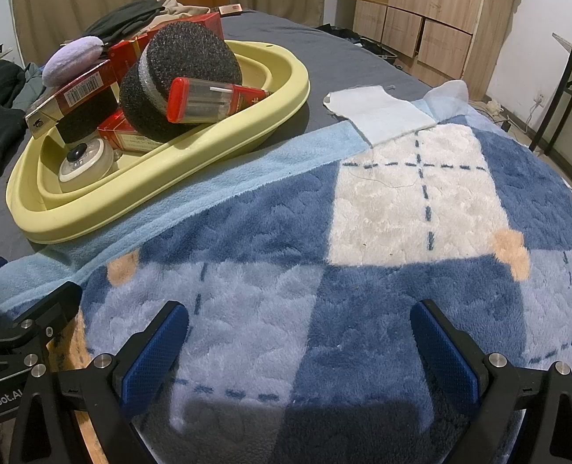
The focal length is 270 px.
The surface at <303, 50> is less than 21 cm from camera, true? No
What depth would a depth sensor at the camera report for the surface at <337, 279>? Approx. 10.5 cm
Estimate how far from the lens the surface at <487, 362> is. Approx. 5.7 cm
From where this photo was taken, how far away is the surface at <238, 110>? Approx. 13.8 cm
